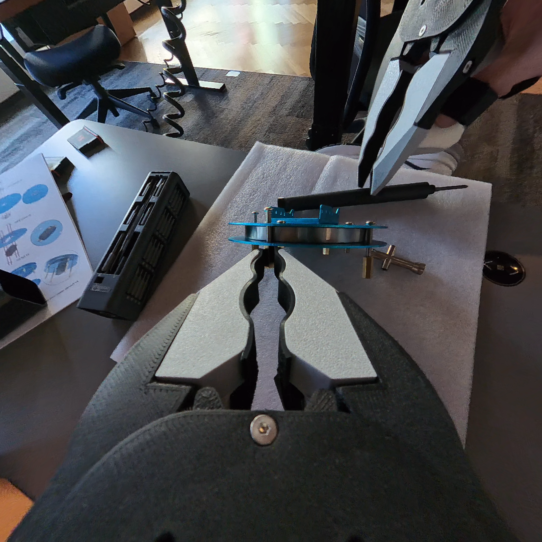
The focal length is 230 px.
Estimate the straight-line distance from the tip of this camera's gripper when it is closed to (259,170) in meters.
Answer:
0.186

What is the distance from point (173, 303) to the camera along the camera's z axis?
230mm

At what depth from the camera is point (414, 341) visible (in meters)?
0.182

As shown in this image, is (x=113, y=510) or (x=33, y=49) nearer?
(x=113, y=510)

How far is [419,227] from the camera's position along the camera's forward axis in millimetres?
226

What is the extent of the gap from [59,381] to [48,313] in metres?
0.080

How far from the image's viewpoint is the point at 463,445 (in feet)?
0.492

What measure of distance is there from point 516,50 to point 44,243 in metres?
0.489

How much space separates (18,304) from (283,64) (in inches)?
92.79

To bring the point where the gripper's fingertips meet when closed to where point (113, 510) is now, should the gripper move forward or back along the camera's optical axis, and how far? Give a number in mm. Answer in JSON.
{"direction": "back", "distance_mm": 113}

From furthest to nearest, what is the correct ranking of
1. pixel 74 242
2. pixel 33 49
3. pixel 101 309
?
pixel 33 49
pixel 74 242
pixel 101 309

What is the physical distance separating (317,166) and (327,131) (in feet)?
1.473

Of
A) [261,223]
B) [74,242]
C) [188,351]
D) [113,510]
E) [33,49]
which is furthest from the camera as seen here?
[33,49]

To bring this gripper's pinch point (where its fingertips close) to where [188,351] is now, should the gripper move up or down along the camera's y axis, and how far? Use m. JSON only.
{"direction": "down", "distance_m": 0.040}

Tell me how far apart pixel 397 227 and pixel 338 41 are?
493mm

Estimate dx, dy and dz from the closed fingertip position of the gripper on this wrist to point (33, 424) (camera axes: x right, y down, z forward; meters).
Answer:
(-0.207, 0.148, 0.046)

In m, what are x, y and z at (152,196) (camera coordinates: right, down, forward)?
(-0.131, -0.082, 0.251)

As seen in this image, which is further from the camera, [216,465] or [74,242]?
[74,242]

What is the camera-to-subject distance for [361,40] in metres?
0.675

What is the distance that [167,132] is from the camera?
159.3 centimetres

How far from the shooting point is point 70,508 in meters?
0.040

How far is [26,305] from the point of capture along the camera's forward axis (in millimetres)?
232

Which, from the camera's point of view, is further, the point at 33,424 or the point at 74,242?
the point at 74,242

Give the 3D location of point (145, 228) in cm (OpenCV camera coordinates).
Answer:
(-12.7, -4.3, 23.0)

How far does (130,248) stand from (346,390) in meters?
0.237

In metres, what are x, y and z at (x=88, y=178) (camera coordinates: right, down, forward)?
(-0.279, -0.141, 0.347)

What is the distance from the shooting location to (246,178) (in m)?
0.293
